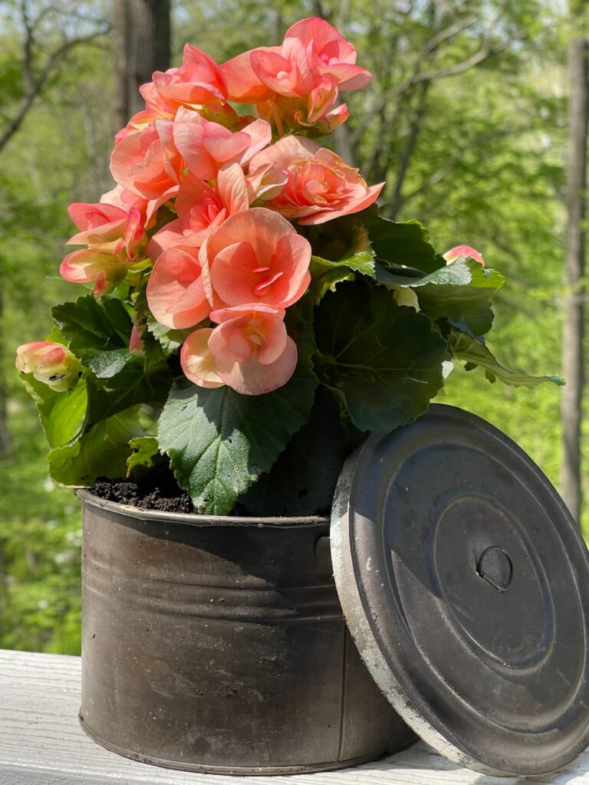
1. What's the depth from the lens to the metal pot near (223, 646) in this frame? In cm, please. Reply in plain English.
The range from the camera to the metal pot near (223, 646) is 64 cm.
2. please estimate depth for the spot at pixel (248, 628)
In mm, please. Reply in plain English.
The spot at pixel (248, 628) appears at a camera distance of 637 mm.
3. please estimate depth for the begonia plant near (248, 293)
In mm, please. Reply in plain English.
The range from the camera to the begonia plant near (248, 293) is 621 mm.
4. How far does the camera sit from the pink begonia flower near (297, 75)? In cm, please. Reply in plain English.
Along the camera's viewing axis, the pink begonia flower near (297, 75) is 66 cm out.
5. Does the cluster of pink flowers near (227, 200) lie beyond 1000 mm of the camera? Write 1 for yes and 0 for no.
0
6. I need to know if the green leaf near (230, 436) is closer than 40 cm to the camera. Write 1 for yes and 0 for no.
0
